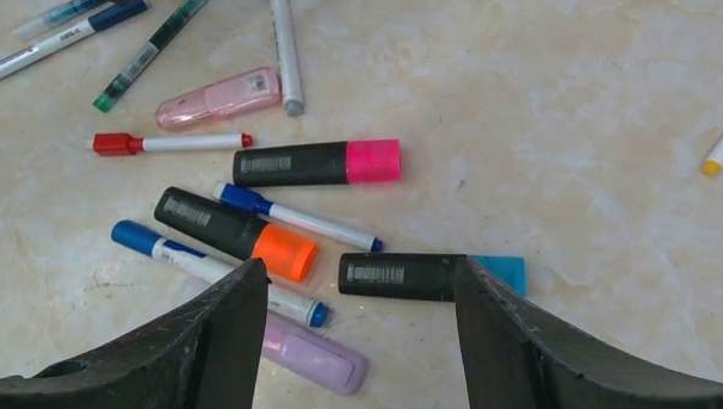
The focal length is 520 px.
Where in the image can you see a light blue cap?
(500,273)

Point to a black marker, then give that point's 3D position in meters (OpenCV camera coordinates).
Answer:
(400, 277), at (0.022, 0.041, 0.291)

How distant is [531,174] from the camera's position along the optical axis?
1.030 ft

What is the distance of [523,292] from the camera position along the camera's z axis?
0.281m

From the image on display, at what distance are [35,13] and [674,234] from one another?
472mm

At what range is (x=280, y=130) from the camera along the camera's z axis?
34.2 centimetres

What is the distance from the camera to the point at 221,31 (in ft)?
1.215

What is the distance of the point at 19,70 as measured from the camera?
0.381 metres

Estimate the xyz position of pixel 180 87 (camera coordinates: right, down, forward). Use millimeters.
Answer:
(-126, -81, 361)

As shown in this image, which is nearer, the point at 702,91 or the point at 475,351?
the point at 475,351

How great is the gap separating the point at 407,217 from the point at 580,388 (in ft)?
0.829

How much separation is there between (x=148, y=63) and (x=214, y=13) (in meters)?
0.059

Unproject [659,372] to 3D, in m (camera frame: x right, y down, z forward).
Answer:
(0.043, 0.024, 0.072)

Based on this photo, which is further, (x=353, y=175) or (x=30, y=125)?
(x=30, y=125)

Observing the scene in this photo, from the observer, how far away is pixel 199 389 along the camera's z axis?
0.291 feet

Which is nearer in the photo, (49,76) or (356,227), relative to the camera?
(356,227)

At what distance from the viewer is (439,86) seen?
338mm

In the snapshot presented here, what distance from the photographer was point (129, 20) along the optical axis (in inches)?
15.05

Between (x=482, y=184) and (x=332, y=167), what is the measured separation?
0.093m
